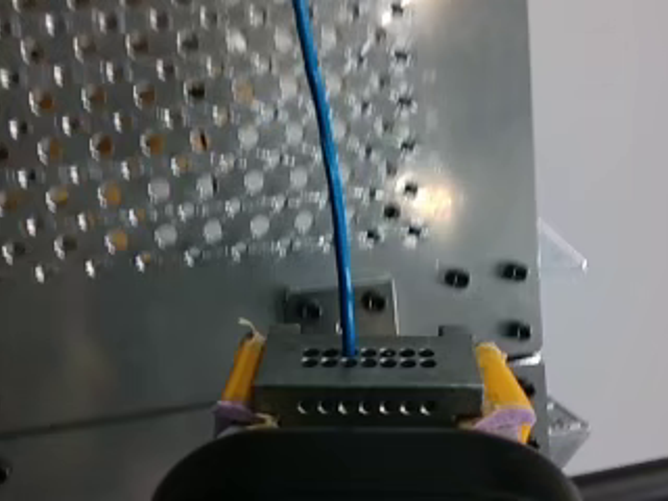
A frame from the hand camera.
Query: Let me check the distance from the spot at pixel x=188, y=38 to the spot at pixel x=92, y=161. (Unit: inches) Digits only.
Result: 2.5
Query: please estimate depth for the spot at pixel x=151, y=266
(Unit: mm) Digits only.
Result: 274
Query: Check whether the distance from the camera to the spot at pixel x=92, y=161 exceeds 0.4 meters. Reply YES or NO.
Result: NO
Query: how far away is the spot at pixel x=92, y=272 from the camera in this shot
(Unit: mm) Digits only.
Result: 271
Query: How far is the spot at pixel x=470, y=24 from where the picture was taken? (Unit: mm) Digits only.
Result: 285
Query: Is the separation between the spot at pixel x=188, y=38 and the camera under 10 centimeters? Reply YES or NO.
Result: NO
